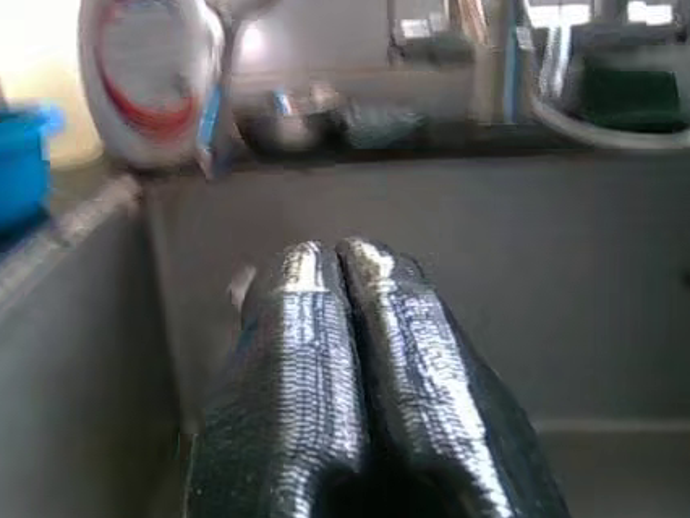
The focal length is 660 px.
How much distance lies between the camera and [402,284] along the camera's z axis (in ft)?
0.256

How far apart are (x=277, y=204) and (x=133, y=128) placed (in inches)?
4.39

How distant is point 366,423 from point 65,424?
11.78 inches

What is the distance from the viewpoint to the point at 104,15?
1.300ft

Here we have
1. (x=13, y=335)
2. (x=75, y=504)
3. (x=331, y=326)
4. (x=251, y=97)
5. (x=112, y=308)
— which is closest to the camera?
(x=331, y=326)

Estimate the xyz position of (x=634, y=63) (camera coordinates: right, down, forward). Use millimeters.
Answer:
(198, -135, 456)

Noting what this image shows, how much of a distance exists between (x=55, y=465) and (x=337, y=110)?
0.924 feet

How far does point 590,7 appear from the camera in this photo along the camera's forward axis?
0.420m

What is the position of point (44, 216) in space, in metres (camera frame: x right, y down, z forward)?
(-0.172, -0.024, 0.352)

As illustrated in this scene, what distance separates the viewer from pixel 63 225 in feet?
1.125

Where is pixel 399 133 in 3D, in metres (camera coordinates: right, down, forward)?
(0.035, -0.083, 0.430)

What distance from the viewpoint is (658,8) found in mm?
418

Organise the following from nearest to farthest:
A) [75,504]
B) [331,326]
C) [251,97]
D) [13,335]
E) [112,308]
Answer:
[331,326]
[13,335]
[75,504]
[112,308]
[251,97]

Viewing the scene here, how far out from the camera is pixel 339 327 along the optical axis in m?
0.071

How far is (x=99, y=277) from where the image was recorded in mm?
365

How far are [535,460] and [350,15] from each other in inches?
16.79

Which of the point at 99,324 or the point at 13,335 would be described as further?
the point at 99,324

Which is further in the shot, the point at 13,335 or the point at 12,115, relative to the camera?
the point at 12,115

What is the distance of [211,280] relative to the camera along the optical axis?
0.470m

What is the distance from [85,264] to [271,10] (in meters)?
0.221

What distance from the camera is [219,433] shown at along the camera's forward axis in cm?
6.2

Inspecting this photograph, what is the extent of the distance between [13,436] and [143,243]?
187mm

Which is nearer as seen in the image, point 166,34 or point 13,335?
point 13,335
